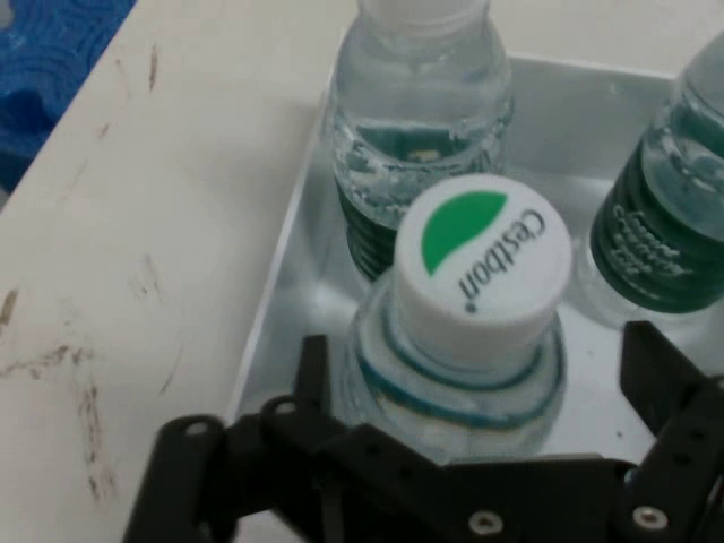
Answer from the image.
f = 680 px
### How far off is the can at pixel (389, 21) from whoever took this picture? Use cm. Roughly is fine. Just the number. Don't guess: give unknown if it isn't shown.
unknown

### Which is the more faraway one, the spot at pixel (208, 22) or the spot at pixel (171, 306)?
spot at pixel (208, 22)

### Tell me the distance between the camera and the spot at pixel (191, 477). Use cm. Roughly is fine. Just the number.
11

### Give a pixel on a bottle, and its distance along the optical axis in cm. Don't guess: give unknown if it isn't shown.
(419, 123), 19 centimeters

